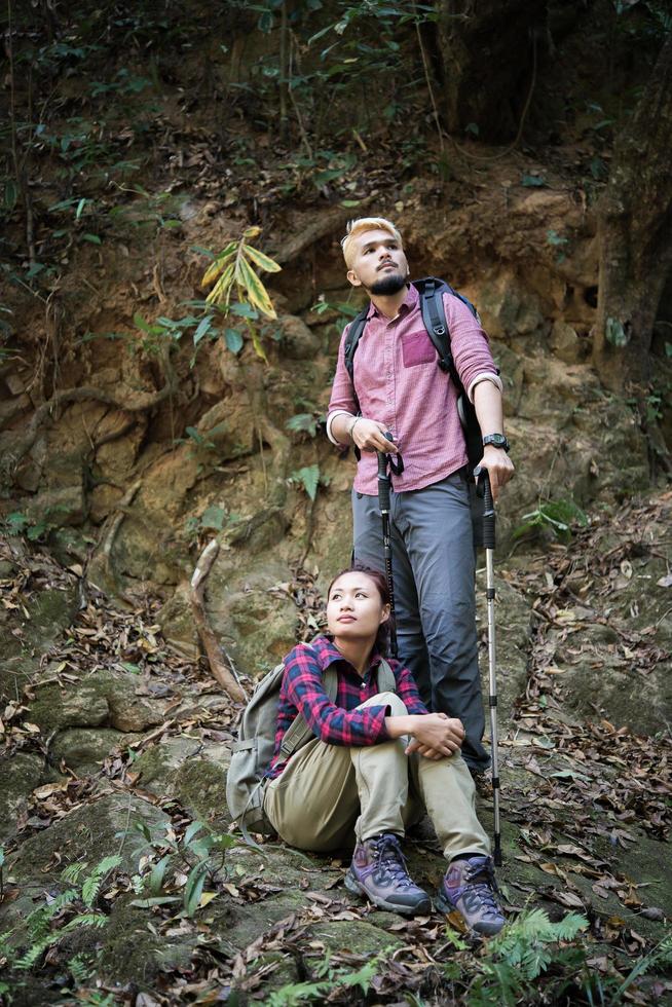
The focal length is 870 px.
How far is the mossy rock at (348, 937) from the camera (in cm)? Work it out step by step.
Edge pixels: (311, 940), (401, 941)
True size: about 31.6 cm
Size in pixels = sqrt((401 - 311)^2 + (941 - 940)^2) = 90 px
Distance from the camera = focal length * true size / size in pixels = 870 * 31.6 / 90 = 305.5 cm
